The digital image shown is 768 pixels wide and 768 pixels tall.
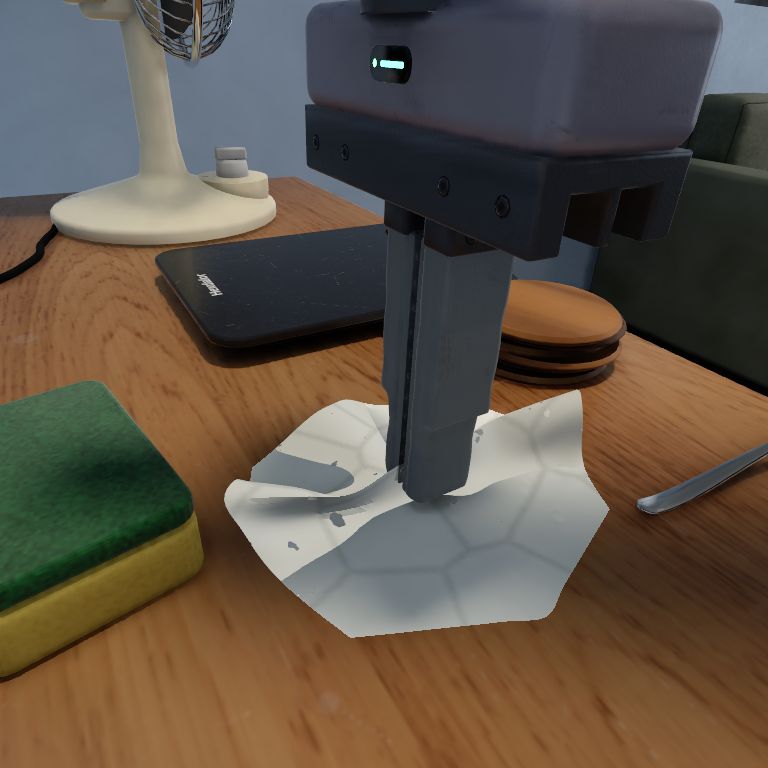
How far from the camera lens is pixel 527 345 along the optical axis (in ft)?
0.965

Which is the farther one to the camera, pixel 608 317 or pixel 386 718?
pixel 608 317

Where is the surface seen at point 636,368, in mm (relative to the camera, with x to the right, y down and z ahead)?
(145, -9, 318)

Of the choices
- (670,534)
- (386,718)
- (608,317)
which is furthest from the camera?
(608,317)

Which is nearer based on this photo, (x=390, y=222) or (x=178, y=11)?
(x=390, y=222)

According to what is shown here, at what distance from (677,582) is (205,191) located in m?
0.500

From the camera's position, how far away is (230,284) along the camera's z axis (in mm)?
359

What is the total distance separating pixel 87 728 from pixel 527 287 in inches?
11.66

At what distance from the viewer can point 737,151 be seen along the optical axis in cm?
190.0

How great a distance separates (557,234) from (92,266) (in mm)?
414

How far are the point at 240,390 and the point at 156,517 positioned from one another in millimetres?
126

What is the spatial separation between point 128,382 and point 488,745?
0.233 meters

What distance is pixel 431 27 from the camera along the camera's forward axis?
0.120 m

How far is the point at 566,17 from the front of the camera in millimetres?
94

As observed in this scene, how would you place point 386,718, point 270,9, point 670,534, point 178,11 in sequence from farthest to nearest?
point 270,9
point 178,11
point 670,534
point 386,718

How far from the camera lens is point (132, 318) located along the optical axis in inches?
13.84

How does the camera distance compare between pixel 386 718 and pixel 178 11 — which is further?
pixel 178 11

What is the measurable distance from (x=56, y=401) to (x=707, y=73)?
226 mm

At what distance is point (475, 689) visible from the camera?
154 mm

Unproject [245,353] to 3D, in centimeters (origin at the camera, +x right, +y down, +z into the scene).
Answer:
(-7.9, -1.7, 31.7)

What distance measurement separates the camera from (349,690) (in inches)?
6.00

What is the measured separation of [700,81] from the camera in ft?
0.374

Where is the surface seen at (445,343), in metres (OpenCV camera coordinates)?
(0.019, -0.012, 0.168)
